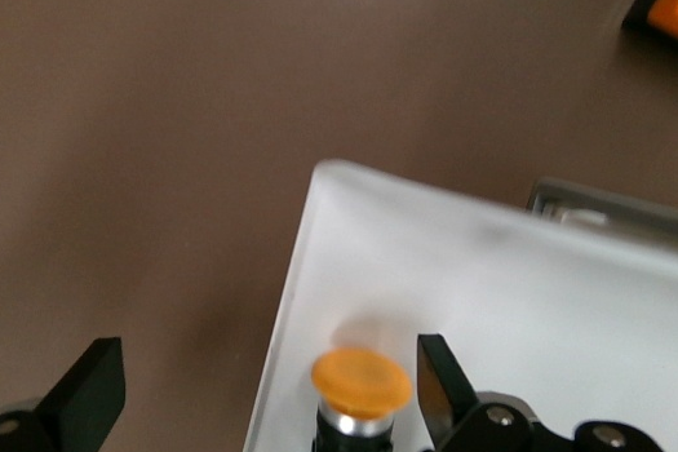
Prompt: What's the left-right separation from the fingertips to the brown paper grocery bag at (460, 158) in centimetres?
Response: Can't see any brown paper grocery bag

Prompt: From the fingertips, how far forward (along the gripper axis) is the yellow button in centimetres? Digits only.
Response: 2.3

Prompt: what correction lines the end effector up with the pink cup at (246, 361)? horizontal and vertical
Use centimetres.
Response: Pink cup not visible

